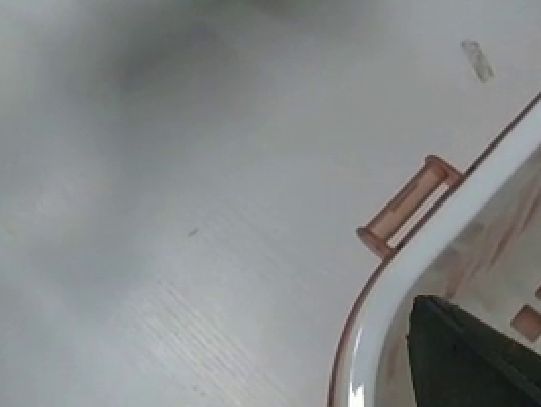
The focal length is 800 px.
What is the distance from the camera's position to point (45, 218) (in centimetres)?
47.3

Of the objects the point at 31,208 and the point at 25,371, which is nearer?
the point at 25,371

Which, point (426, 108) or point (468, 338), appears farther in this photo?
point (426, 108)

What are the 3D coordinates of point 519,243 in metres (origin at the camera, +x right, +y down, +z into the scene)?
(0.132, 0.021, 0.437)

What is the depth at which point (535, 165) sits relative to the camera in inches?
12.76

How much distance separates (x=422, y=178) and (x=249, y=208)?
16.7 cm

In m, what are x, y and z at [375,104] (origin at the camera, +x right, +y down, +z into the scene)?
(0.063, -0.060, 0.493)

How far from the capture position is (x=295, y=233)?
1.523 feet

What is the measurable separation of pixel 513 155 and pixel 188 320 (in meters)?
0.217

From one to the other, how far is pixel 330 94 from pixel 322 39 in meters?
0.040

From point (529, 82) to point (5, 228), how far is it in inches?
12.96

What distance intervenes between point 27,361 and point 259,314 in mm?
134

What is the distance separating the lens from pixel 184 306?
0.450 metres

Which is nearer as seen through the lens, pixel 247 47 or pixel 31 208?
pixel 31 208

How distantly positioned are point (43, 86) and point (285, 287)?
0.205 metres

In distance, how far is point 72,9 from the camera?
528 mm

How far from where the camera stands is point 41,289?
1.496ft

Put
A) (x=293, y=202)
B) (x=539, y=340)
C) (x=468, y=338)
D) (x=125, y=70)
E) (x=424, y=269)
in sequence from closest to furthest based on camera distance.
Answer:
(x=468, y=338) → (x=424, y=269) → (x=539, y=340) → (x=293, y=202) → (x=125, y=70)

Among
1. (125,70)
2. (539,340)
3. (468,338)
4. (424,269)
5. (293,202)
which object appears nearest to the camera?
(468,338)

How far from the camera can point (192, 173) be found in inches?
18.89

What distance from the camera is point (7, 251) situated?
18.32 inches

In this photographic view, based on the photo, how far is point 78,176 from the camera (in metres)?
0.482

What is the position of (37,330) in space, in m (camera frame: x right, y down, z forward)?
(-0.133, 0.073, 0.448)
